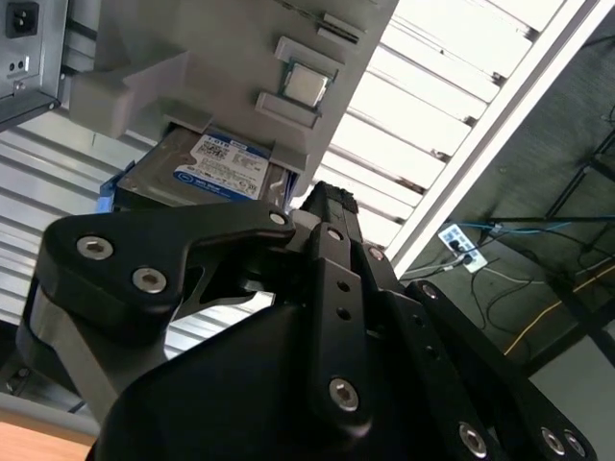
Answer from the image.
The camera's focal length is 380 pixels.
If you measured from the camera, would the surface at (560, 118) or the surface at (603, 251) be closer?
Answer:
the surface at (560, 118)
what is distance of the surface at (324, 105) to the camera
Use cm.
Answer:
33.8 centimeters
Based on this photo, what's the distance between the surface at (402, 252) and the surface at (493, 182) in cm?
Answer:
101.3 centimeters
Need depth of the surface at (528, 276) from the camera. Use cm.
Answer:
146.7 centimeters
